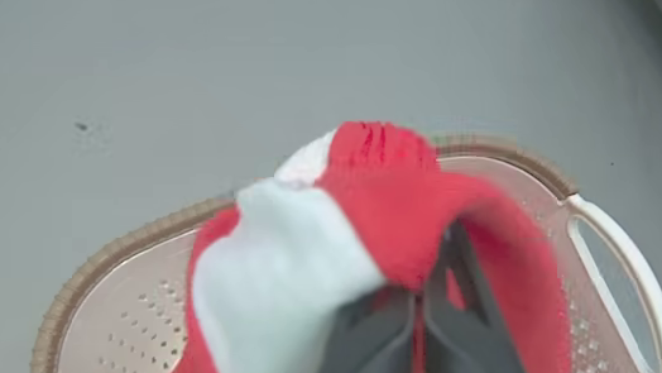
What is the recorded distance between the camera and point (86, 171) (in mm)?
522

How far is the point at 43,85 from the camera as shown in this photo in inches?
21.95

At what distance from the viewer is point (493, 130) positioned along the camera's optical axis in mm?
522

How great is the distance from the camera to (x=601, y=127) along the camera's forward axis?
1.709 feet

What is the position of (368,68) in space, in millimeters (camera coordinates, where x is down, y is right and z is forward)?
(-105, 35, 554)

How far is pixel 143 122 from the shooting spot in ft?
1.768

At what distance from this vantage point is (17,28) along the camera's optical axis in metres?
0.584

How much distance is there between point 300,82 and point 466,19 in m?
0.171

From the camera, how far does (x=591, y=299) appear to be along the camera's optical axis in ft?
1.077

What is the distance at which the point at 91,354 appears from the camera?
335mm

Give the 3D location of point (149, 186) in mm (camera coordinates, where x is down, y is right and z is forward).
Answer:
(0, -139, 514)

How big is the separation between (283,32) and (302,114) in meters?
0.089

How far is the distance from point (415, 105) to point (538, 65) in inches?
4.98

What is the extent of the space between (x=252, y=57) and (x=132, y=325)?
0.280 meters

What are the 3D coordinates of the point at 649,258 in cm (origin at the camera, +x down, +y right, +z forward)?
(6.0, 26.1, 46.8)

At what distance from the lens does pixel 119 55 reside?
569 millimetres

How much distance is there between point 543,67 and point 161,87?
340 millimetres

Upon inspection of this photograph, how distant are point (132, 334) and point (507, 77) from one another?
374mm
